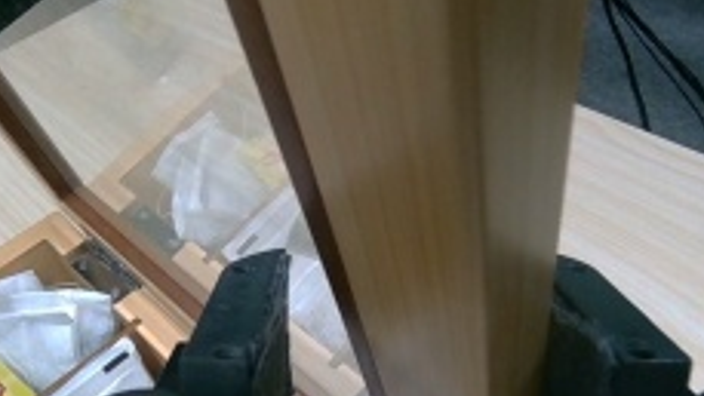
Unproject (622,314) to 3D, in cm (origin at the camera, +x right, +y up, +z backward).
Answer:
(3.2, -1.4, -7.9)

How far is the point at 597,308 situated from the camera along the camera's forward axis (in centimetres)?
8.0

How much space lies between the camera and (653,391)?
0.07 metres

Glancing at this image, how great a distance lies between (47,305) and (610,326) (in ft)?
0.75

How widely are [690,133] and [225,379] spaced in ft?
4.72

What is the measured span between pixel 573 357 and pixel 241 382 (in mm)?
40

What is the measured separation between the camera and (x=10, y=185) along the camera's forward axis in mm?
420

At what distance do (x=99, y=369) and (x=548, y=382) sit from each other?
18.6cm

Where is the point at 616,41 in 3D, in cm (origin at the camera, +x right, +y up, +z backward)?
(60.0, 35.4, -155.8)

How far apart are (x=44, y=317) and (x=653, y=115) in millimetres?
1357

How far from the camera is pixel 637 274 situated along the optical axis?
1.073 ft

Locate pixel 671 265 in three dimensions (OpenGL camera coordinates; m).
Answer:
(0.158, -0.034, -0.329)

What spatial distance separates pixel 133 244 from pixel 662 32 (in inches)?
62.62

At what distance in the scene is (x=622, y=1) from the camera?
64.50 inches

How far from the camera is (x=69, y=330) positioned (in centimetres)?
24.7

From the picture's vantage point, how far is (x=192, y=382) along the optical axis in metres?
0.07

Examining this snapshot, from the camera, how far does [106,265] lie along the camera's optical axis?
26.2 centimetres

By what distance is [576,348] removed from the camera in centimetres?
7.9
